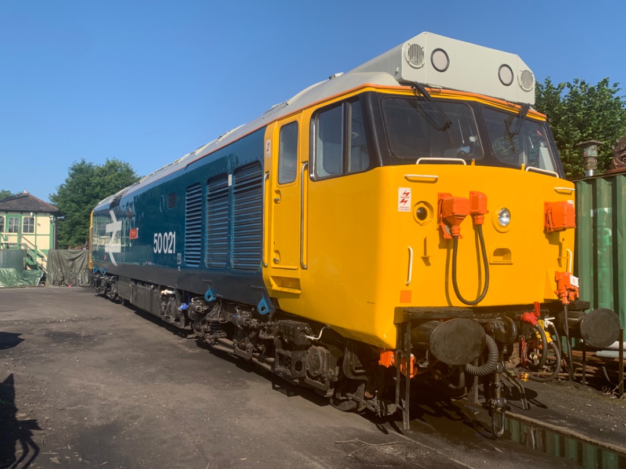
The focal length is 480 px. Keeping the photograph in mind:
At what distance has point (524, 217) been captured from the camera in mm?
4453

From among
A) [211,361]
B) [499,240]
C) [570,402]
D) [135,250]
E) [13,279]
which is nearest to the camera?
[499,240]

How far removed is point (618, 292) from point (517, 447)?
11.4ft

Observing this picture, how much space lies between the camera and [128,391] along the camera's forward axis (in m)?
6.17

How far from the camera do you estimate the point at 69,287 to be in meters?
26.0

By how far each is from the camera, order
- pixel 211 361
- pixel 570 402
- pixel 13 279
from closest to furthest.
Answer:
1. pixel 570 402
2. pixel 211 361
3. pixel 13 279

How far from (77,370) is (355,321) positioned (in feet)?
16.7

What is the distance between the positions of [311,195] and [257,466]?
2514 mm

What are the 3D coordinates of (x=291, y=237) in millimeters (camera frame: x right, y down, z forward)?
(-225, 34, 5102)

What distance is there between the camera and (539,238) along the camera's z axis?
15.0ft

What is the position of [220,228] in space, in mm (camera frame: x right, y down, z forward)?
(-1337, -88, 6934)

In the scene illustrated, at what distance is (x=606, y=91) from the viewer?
46.8ft

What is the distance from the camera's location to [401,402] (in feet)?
15.3

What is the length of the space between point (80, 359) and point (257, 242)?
4380mm

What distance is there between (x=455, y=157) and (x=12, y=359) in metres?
7.74

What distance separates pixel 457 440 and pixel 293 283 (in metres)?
2.24

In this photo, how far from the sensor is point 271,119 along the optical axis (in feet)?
19.2

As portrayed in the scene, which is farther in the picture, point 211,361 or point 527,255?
point 211,361

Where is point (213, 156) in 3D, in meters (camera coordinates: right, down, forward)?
(-1.54, -1.21, 7.40)

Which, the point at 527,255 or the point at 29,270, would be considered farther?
the point at 29,270

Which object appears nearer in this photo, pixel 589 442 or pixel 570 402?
pixel 589 442

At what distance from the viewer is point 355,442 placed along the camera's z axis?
4.48 meters

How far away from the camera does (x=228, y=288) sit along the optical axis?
21.6 ft
